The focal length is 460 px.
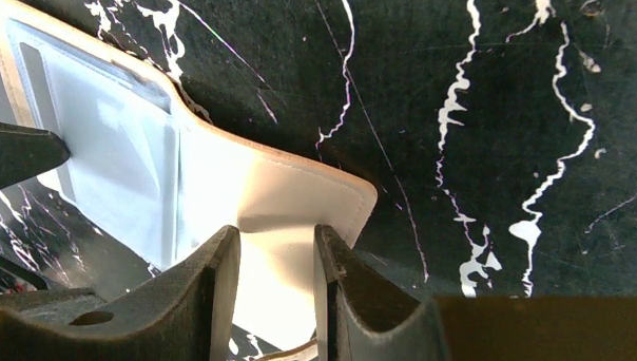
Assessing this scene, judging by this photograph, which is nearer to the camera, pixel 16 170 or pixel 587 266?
pixel 587 266

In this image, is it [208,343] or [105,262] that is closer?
[208,343]

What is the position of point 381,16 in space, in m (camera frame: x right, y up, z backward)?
(0.013, 0.036, -0.100)

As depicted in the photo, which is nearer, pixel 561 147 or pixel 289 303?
pixel 561 147

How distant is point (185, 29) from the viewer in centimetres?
12.8

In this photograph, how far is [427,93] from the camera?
106mm

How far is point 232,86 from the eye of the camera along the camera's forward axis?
13.3 centimetres

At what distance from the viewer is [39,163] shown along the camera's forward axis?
176 mm

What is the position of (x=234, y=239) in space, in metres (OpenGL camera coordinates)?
(-0.027, -0.019, -0.148)

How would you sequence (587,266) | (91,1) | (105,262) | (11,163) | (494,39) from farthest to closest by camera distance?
(105,262), (11,163), (91,1), (587,266), (494,39)

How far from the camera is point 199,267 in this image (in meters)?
0.102

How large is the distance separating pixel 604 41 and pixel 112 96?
0.140m

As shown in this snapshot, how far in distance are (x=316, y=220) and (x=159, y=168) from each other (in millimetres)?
62

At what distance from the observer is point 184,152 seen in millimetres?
151

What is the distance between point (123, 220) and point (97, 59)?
0.076 m

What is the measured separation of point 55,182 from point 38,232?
4.53 inches

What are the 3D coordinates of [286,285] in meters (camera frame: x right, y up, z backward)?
(-0.012, -0.039, -0.170)

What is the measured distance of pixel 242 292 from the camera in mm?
188

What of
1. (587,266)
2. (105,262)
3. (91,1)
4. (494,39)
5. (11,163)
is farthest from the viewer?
(105,262)

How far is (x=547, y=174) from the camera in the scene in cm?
10.5

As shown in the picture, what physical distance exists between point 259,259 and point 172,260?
0.167 feet

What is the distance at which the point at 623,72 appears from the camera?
8.6 cm

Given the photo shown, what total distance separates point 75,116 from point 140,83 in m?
0.042
